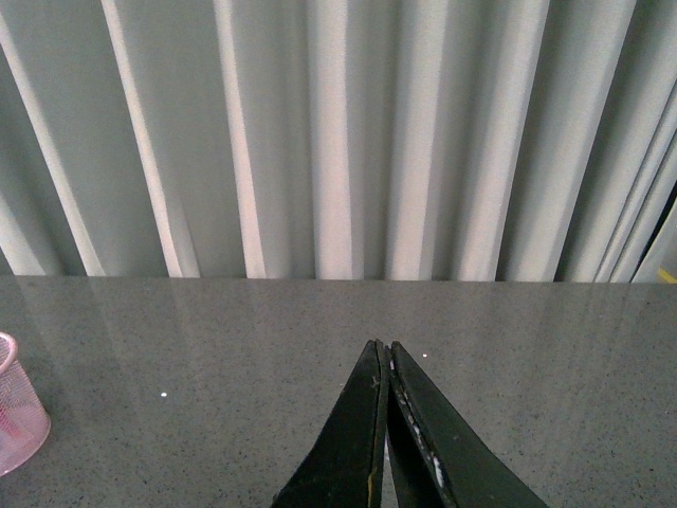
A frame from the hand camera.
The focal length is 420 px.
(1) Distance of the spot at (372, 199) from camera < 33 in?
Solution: Yes.
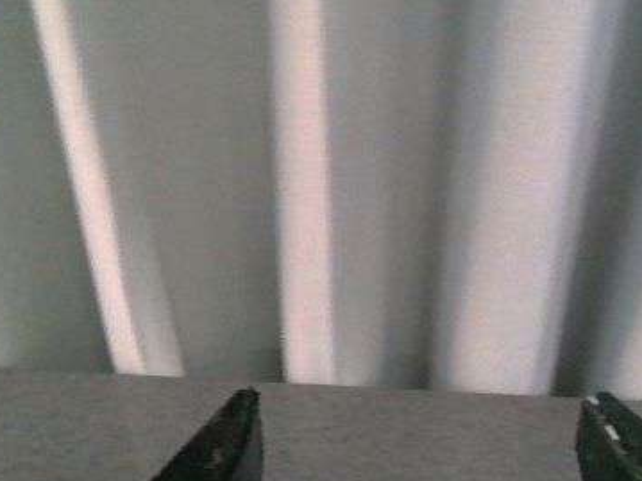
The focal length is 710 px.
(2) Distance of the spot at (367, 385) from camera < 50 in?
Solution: Yes.
